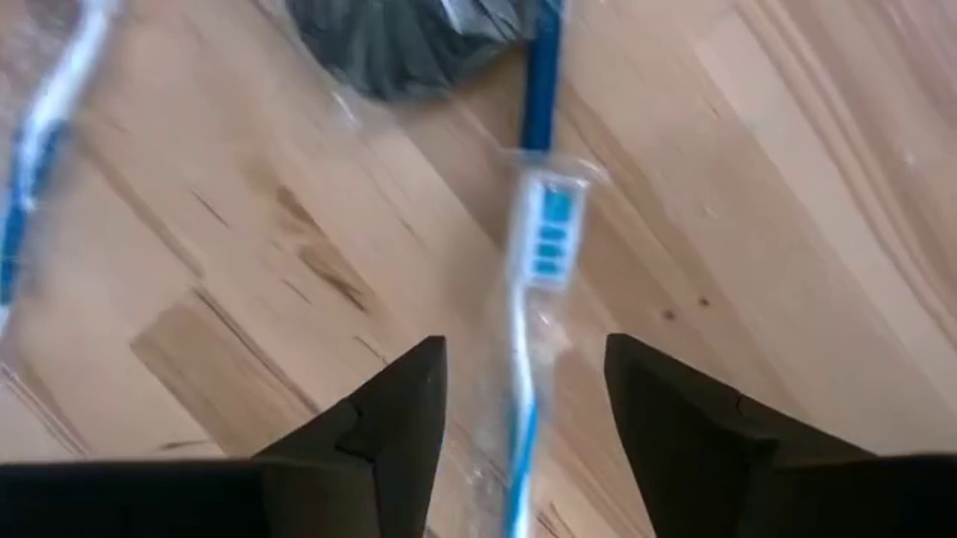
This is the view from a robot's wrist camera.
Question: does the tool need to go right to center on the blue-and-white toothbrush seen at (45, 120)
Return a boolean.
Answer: False

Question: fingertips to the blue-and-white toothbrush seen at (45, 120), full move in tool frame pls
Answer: Left: 16.4 cm, up: 4.6 cm and forward: 7.7 cm

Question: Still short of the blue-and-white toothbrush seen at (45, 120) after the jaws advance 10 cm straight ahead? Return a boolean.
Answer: False

